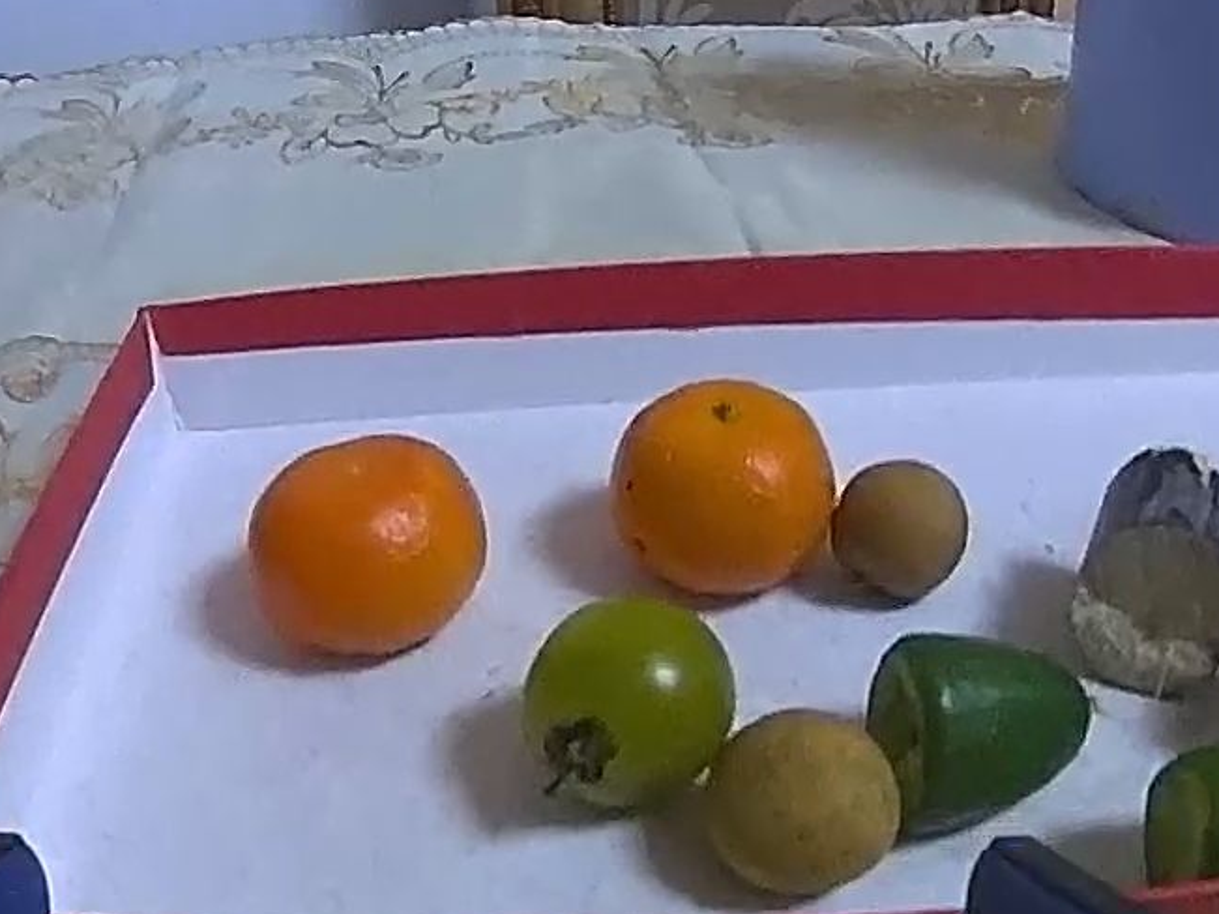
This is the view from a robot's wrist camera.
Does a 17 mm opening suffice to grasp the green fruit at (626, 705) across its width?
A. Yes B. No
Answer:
B
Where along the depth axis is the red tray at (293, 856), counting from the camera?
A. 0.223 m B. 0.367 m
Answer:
A
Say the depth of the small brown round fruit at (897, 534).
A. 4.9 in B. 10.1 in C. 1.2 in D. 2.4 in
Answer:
B
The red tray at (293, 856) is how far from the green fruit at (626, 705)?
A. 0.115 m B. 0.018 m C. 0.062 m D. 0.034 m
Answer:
C
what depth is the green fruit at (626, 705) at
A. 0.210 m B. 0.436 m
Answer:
A
